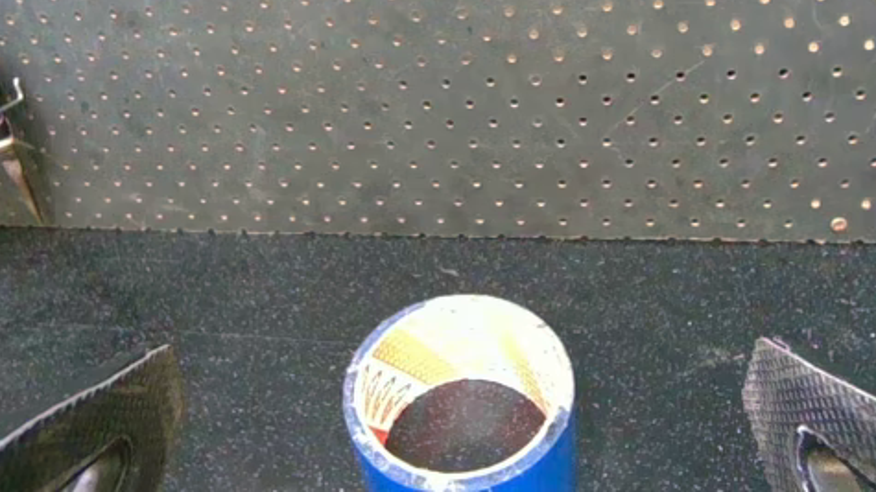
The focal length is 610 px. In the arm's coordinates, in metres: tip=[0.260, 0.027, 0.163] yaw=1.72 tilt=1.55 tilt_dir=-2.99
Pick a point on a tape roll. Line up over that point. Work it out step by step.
Tape roll: at (460, 419)
Where the gripper would land: below the picture
Error right in the picture ≈ -0.020 m
Error up in the picture ≈ 0.108 m
Picture right, in the arm's axes = (cos(yaw), sin(yaw)) = (cos(1.72), sin(1.72)) = (-0.149, 0.989)
Picture up, in the arm's axes = (-sin(yaw), cos(yaw)) = (-0.989, -0.149)
Move = error right × picture right + error up × picture up = -0.020 × (-0.149, 0.989) + 0.108 × (-0.989, -0.149) = (-0.104, -0.036) m
Goal = tip + move = (0.260, 0.027) + (-0.104, -0.036) = (0.156, -0.009) m
Distance to move = √((-0.104)² + (-0.036)²) = 0.110 m
Lined up before the move (within 0.02 m)? 0.110 ≥ 0.02, so no
